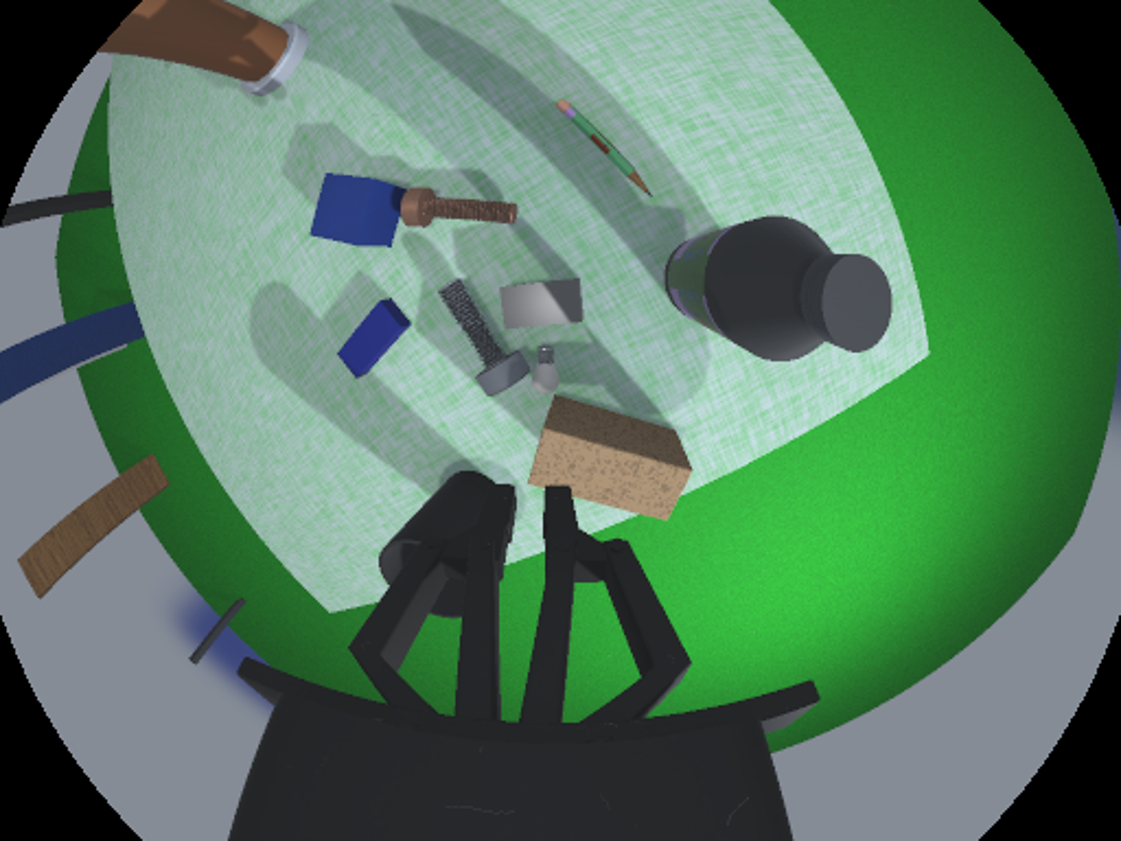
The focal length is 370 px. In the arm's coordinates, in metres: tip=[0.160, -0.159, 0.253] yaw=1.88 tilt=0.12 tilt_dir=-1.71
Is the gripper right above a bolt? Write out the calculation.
Bolt: pixel (482, 340)
Spot straight below the gripper: (567, 373)
Offset right in the image ≈ -0.058 m
Offset up in the image ≈ 0.030 m
Image right, in the arm's axes = (cos(yaw), sin(yaw)) = (cos(1.88), sin(1.88)) = (-0.304, 0.953)
Image up, in the arm's axes = (-sin(yaw), cos(yaw)) = (-0.953, -0.304)
Move = offset right × image right + offset up × image up = -0.058 × (-0.304, 0.953) + 0.030 × (-0.953, -0.304) = (-0.011, -0.064) m
New position = tip + move = (0.160, -0.159) + (-0.011, -0.064) = (0.149, -0.223) m
Distance to move = √((-0.011)² + (-0.064)²) = 0.065 m
Lined up (within 0.02 m)? 0.065 ≥ 0.02, so no
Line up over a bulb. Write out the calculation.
Bulb: pixel (546, 371)
Spot straight below the gripper: (567, 373)
Offset right in the image ≈ -0.014 m
Offset up in the image ≈ 0.006 m
Image right, in the arm's axes = (cos(yaw), sin(yaw)) = (cos(1.88), sin(1.88)) = (-0.304, 0.953)
Image up, in the arm's axes = (-sin(yaw), cos(yaw)) = (-0.953, -0.304)
Move = offset right × image right + offset up × image up = -0.014 × (-0.304, 0.953) + 0.006 × (-0.953, -0.304) = (-0.001, -0.015) m
New position = tip + move = (0.160, -0.159) + (-0.001, -0.015) = (0.159, -0.174) m
Distance to move = √((-0.001)² + (-0.015)²) = 0.015 m
Lined up before the move (within 0.02 m)? 0.015 < 0.02, so yes
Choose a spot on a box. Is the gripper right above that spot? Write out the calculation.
Box: pixel (611, 458)
Spot straight below the gripper: (567, 373)
Offset right in the image ≈ 0.033 m
Offset up in the image ≈ -0.037 m
Image right, in the arm's axes = (cos(yaw), sin(yaw)) = (cos(1.88), sin(1.88)) = (-0.304, 0.953)
Image up, in the arm's axes = (-sin(yaw), cos(yaw)) = (-0.953, -0.304)
Move = offset right × image right + offset up × image up = 0.033 × (-0.304, 0.953) + (-0.037) × (-0.953, -0.304) = (0.025, 0.043) m
New position = tip + move = (0.160, -0.159) + (0.025, 0.043) = (0.185, -0.116) m
Distance to move = √(0.025² + 0.043²) = 0.050 m
Lined up (within 0.02 m)? 0.050 ≥ 0.02, so no
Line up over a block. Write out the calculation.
Block: pixel (541, 303)
Spot straight below the gripper: (567, 373)
Offset right in the image ≈ -0.015 m
Offset up in the image ≈ 0.056 m
Image right, in the arm's axes = (cos(yaw), sin(yaw)) = (cos(1.88), sin(1.88)) = (-0.304, 0.953)
Image up, in the arm's axes = (-sin(yaw), cos(yaw)) = (-0.953, -0.304)
Move = offset right × image right + offset up × image up = -0.015 × (-0.304, 0.953) + 0.056 × (-0.953, -0.304) = (-0.049, -0.031) m
New position = tip + move = (0.160, -0.159) + (-0.049, -0.031) = (0.111, -0.190) m
Distance to move = √((-0.049)² + (-0.031)²) = 0.058 m
Lined up before the move (within 0.02 m)? 0.058 ≥ 0.02, so no
